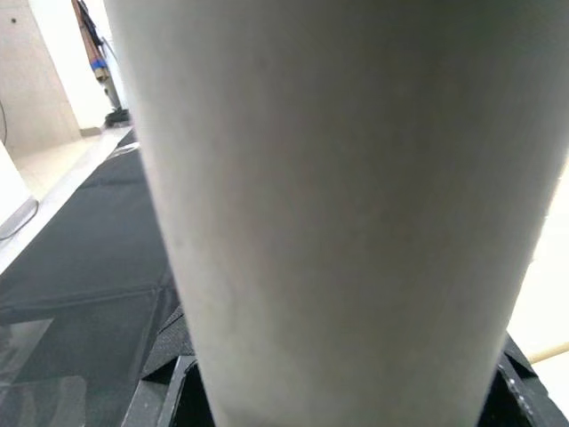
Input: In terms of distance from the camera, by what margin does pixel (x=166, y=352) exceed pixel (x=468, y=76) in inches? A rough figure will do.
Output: 1 inch
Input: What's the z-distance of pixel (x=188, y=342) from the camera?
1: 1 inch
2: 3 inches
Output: 2
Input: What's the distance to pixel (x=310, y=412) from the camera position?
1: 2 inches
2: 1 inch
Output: 1
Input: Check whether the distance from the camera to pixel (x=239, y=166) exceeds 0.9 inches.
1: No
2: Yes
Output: 2
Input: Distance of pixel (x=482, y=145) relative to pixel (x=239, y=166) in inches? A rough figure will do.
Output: 1 inch
